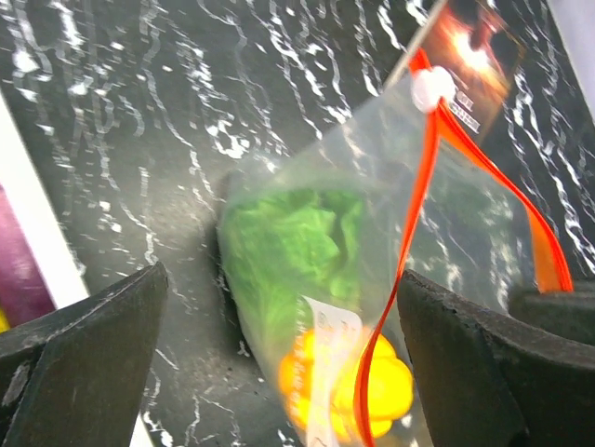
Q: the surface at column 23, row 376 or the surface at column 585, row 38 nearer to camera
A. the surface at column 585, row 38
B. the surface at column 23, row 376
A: B. the surface at column 23, row 376
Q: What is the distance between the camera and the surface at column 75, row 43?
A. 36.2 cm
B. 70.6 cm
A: A. 36.2 cm
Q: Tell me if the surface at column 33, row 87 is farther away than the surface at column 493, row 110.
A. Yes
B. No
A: B. No
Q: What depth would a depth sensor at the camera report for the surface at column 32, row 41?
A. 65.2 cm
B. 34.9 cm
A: B. 34.9 cm
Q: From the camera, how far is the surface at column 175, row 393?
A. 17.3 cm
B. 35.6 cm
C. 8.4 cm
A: B. 35.6 cm
